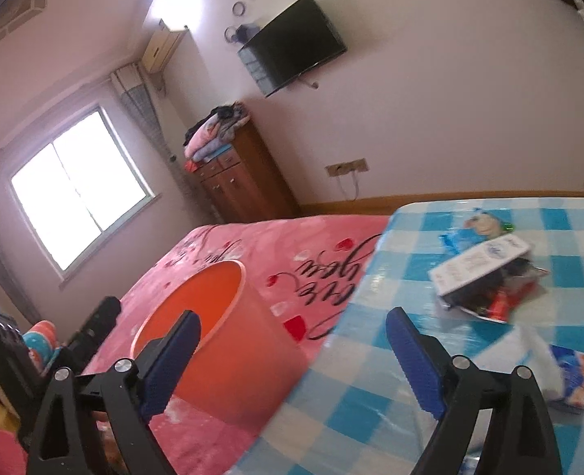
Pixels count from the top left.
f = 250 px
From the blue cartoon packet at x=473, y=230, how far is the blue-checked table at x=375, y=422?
275 mm
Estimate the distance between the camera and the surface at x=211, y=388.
225 mm
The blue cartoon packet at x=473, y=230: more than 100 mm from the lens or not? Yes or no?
yes
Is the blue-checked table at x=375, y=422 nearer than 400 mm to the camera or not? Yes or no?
yes
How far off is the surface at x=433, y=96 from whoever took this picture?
1000 mm
